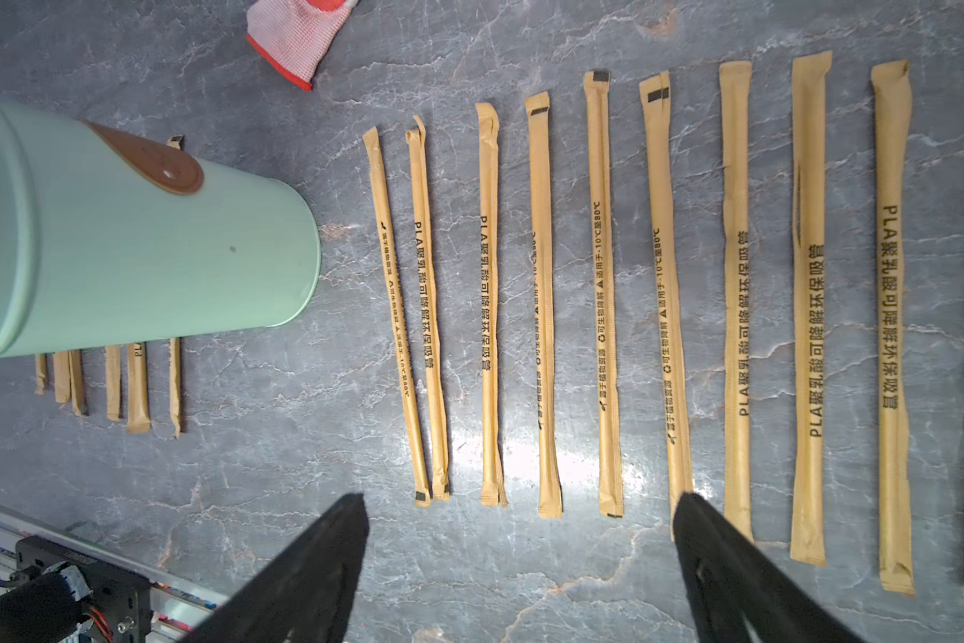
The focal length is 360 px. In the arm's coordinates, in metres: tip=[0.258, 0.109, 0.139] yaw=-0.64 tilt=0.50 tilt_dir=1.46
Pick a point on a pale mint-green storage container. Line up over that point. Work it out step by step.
Pale mint-green storage container: pixel (130, 262)
Where the gripper would land: (575, 396)
Gap right in the picture ≈ -0.189 m
Gap up in the picture ≈ 0.068 m
Picture right, in the arm's axes = (cos(yaw), sin(yaw)) = (cos(-0.64), sin(-0.64)) = (0.802, -0.597)
Picture up, in the arm's axes = (-sin(yaw), cos(yaw)) = (0.597, 0.802)
Move = gap right * picture right + gap up * picture up = -0.189 * (0.802, -0.597) + 0.068 * (0.597, 0.802) = (-0.111, 0.167) m
New position = tip + move = (0.258, 0.109) + (-0.111, 0.167) = (0.147, 0.276) m
Length of the move = sqrt((-0.111)^2 + 0.167^2) = 0.201 m
Lined up to begin with (within 0.02 m)? 0.201 >= 0.02, so no
